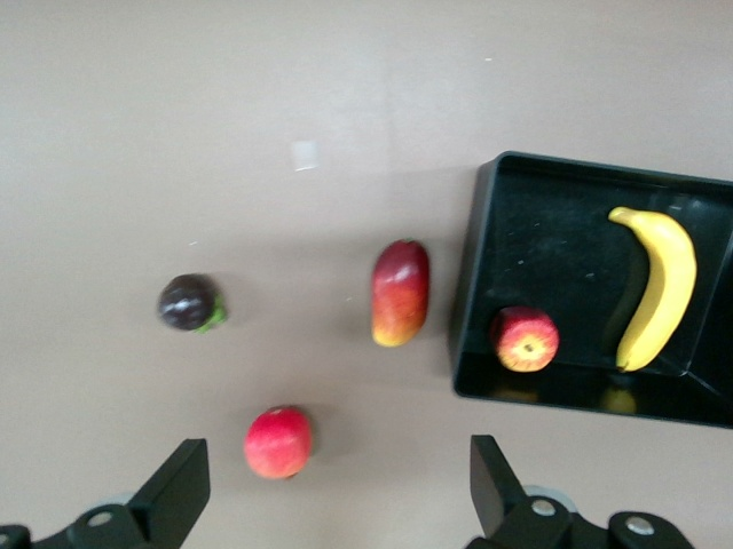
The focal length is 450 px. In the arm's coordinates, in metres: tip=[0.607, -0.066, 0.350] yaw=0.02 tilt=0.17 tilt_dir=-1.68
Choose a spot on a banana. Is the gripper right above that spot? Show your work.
Banana: at (665, 239)
Going straight down, the gripper lands at: (367, 254)
Gap right in the picture ≈ 0.315 m
Gap up in the picture ≈ 0.017 m
Picture right, in the arm's axes = (cos(yaw), sin(yaw)) = (cos(0.02), sin(0.02)) = (1.000, 0.020)
Picture up, in the arm's axes = (-sin(yaw), cos(yaw)) = (-0.020, 1.000)
Move = gap right × picture right + gap up × picture up = 0.315 × (1.000, 0.020) + 0.017 × (-0.020, 1.000) = (0.315, 0.023) m
Goal = tip + move = (0.607, -0.066) + (0.315, 0.023) = (0.922, -0.043) m
Length of the move = √(0.315² + 0.023²) = 0.316 m
Lined up (within 0.02 m)? 0.316 ≥ 0.02, so no
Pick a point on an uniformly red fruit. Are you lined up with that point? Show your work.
Uniformly red fruit: at (278, 440)
Going straight down, the gripper lands at: (367, 254)
Gap right in the picture ≈ -0.104 m
Gap up in the picture ≈ -0.202 m
Picture right, in the arm's axes = (cos(yaw), sin(yaw)) = (cos(0.02), sin(0.02)) = (1.000, 0.020)
Picture up, in the arm's axes = (-sin(yaw), cos(yaw)) = (-0.020, 1.000)
Move = gap right × picture right + gap up × picture up = -0.104 × (1.000, 0.020) + (-0.202) × (-0.020, 1.000) = (-0.100, -0.204) m
Goal = tip + move = (0.607, -0.066) + (-0.100, -0.204) = (0.507, -0.270) m
Length of the move = √((-0.100)² + (-0.204)²) = 0.227 m
Lined up (within 0.02 m)? 0.227 ≥ 0.02, so no
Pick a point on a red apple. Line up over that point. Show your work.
Red apple: at (522, 332)
Going straight down, the gripper lands at: (367, 254)
Gap right in the picture ≈ 0.165 m
Gap up in the picture ≈ -0.077 m
Picture right, in the arm's axes = (cos(yaw), sin(yaw)) = (cos(0.02), sin(0.02)) = (1.000, 0.020)
Picture up, in the arm's axes = (-sin(yaw), cos(yaw)) = (-0.020, 1.000)
Move = gap right × picture right + gap up × picture up = 0.165 × (1.000, 0.020) + (-0.077) × (-0.020, 1.000) = (0.167, -0.074) m
Goal = tip + move = (0.607, -0.066) + (0.167, -0.074) = (0.774, -0.140) m
Length of the move = √(0.167² + (-0.074)²) = 0.183 m
Lined up already (within 0.02 m)? 0.183 ≥ 0.02, so no
